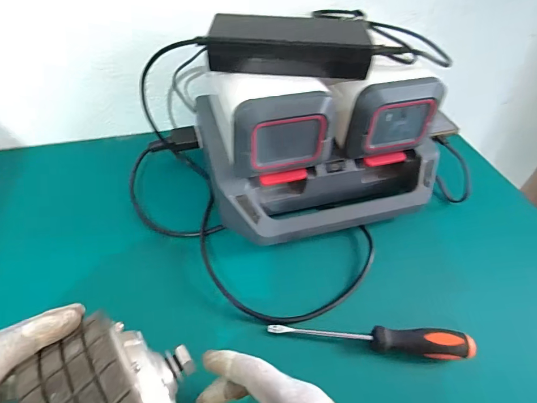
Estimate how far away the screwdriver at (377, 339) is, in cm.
33.0
